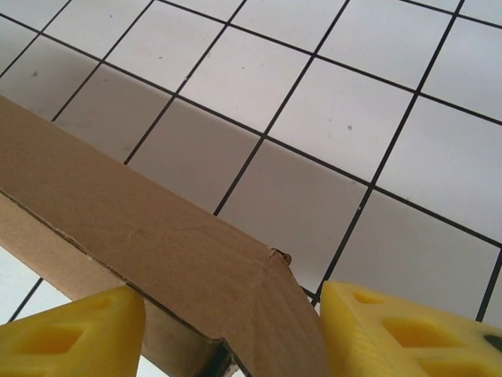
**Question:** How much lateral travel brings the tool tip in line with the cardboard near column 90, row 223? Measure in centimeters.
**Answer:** The left/right displacement of the cardboard near column 90, row 223 relative to the tool tip is 4.1cm to the left.

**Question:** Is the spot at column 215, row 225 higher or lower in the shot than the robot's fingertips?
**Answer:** In the shot, the spot at column 215, row 225 appears higher than the robot's fingertips.

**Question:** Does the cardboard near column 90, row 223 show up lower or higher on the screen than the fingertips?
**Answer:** In the picture, the cardboard near column 90, row 223 appears higher than the fingertips.

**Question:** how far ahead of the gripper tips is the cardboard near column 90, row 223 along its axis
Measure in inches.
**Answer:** In the gripper's forward direction, the gap from the tips to the cardboard near column 90, row 223 measures 0.7in.

